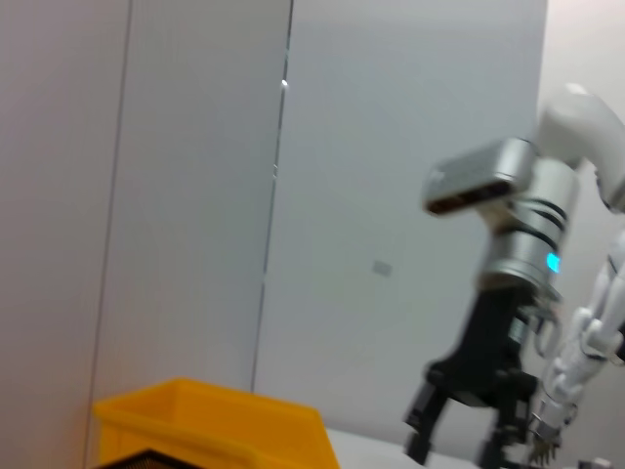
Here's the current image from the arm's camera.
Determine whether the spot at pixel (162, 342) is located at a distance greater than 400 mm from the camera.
Yes.
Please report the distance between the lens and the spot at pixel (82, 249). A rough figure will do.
About 584 mm.
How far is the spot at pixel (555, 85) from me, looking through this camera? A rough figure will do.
About 2429 mm.
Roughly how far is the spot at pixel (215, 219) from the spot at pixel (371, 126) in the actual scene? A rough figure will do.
About 302 mm.
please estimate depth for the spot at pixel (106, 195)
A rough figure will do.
About 611 mm.
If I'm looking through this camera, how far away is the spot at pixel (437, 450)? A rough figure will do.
About 915 mm.
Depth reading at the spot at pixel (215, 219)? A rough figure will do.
About 831 mm.
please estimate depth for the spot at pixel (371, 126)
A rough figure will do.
About 952 mm.
